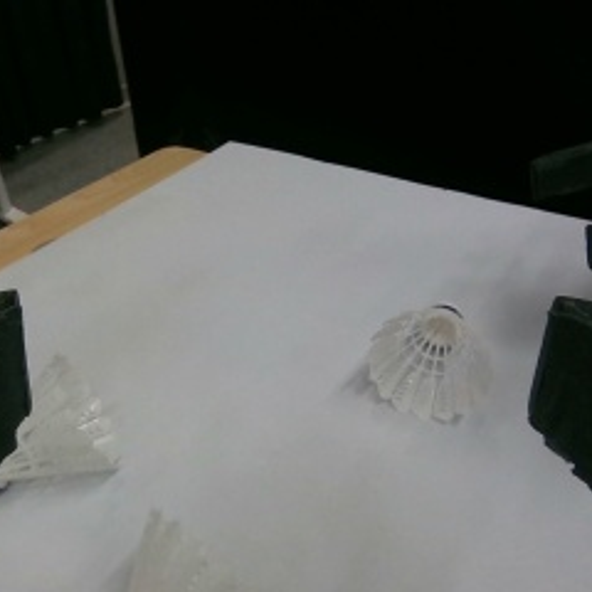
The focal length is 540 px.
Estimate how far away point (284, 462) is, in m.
0.277
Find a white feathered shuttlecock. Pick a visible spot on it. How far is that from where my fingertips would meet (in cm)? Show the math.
Where the fingertips would meet: pixel (275, 332), depth ≈ 11.4 cm
White feathered shuttlecock: pixel (65, 435), depth ≈ 24.4 cm
Ahead = object depth − fingertip depth = 24.4 − 11.4 = 13.0 cm
Right of the fingertips ≈ -8.5 cm
Down from the fingertips ≈ 5.6 cm
Total distance = √(ahead² + right² + down²) = √(13.0² + (-8.5)² + 5.6²) = 16.5 cm
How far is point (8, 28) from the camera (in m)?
2.086
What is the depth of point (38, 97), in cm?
230.4
